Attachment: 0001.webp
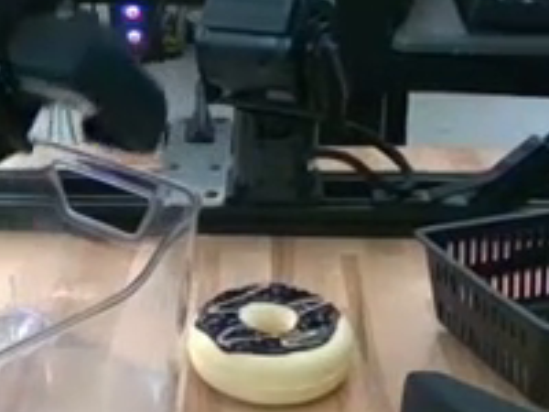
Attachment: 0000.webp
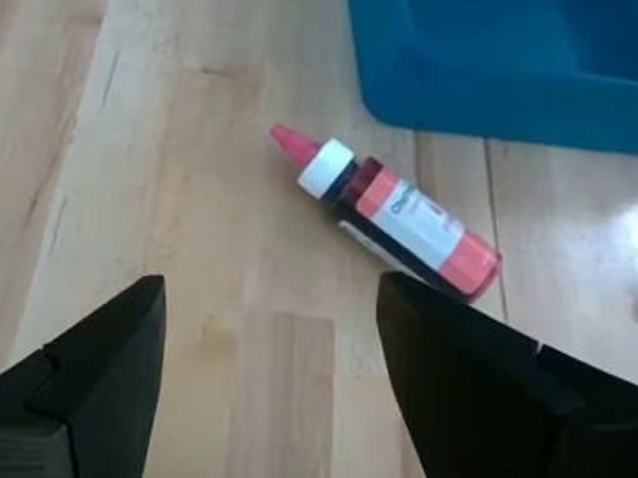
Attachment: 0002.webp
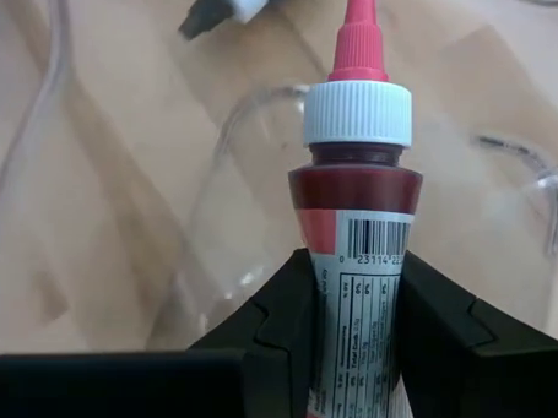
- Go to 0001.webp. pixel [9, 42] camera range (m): 0.310
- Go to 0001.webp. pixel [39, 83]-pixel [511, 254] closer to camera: pixel [39, 83]
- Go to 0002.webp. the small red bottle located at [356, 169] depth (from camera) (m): 0.082
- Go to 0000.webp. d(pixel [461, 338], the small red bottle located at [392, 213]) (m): 0.179
